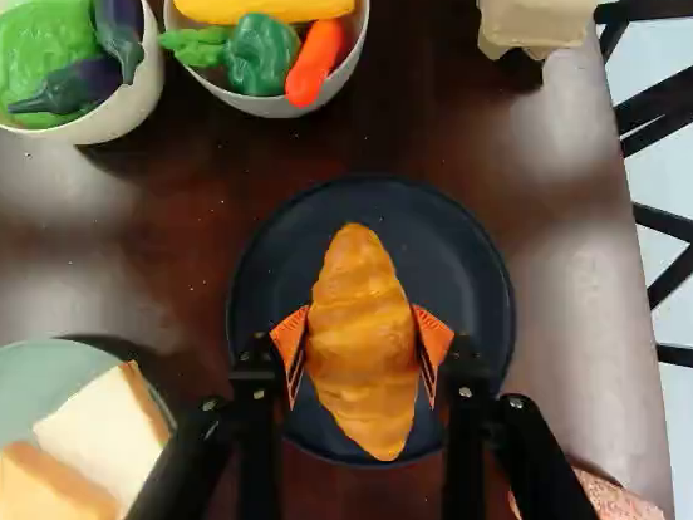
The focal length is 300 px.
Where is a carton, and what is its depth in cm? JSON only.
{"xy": [536, 10], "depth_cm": 24.7}
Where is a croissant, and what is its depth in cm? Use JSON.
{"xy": [362, 337], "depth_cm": 15.3}
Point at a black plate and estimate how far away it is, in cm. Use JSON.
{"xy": [450, 260], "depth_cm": 28.3}
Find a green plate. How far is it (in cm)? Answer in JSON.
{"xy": [23, 379], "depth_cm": 26.3}
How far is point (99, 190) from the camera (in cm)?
28.8
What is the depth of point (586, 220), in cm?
29.4
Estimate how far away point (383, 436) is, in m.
0.170
